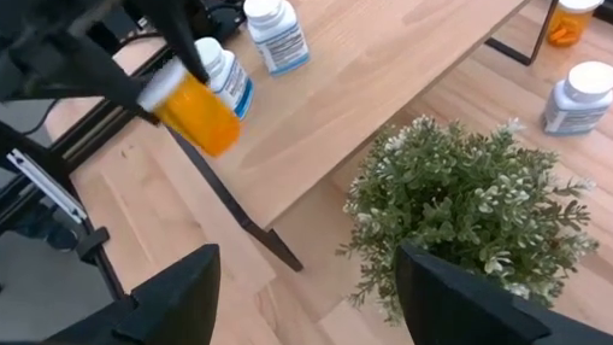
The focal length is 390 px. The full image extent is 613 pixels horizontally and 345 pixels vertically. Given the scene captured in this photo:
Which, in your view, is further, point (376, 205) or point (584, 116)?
point (584, 116)

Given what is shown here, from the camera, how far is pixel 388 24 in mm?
444

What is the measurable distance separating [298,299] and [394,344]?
0.122 m

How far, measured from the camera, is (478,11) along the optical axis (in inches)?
16.54

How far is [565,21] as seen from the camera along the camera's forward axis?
504 mm

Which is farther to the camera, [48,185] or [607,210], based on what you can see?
[48,185]

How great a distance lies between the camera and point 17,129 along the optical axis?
0.624 metres

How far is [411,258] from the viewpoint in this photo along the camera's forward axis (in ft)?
0.318

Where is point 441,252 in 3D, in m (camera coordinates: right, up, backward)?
(0.096, -0.058, -0.286)

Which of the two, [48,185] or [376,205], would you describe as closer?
[376,205]

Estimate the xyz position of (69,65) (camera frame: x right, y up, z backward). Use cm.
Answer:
(-15.7, 7.1, -24.8)

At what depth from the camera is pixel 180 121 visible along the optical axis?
0.920 ft

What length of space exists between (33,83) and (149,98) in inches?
2.96

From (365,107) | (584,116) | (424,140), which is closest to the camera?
(424,140)

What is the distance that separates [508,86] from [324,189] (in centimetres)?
27.2

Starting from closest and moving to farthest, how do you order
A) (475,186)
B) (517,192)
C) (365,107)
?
(517,192) < (475,186) < (365,107)

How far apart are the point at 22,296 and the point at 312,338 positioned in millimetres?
1750

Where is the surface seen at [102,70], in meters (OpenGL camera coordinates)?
(-0.140, 0.070, -0.261)

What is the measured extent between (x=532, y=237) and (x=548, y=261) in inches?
1.24

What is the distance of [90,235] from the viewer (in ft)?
1.960

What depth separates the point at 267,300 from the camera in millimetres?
487

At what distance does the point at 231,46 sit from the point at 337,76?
337 mm

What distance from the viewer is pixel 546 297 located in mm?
283
